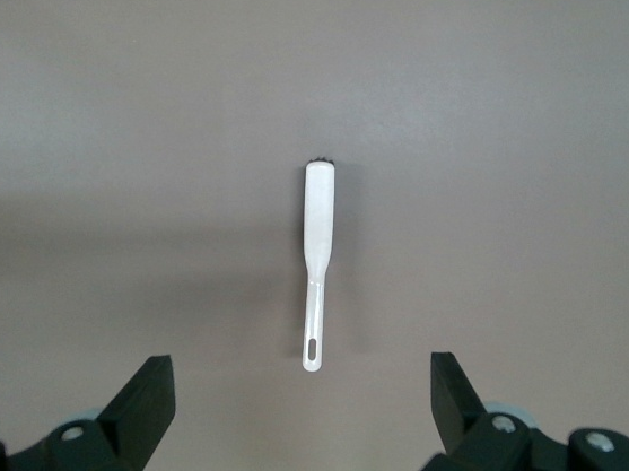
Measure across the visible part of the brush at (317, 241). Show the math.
Real size ≈ 29.5 cm
Endpoints: (313, 372), (320, 161)
Size in the image = √((320 - 313)² + (372 - 161)²) = 211 px
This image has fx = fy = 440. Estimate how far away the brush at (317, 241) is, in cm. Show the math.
Depth = focal length · real size / size in the image = 440 · 29.5 / 211 = 61.5 cm
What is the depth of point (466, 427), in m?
0.117
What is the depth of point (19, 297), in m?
0.649
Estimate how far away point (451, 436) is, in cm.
14.0
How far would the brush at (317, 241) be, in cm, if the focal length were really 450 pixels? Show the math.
Depth = focal length · real size / size in the image = 450 · 29.5 / 211 = 62.9 cm
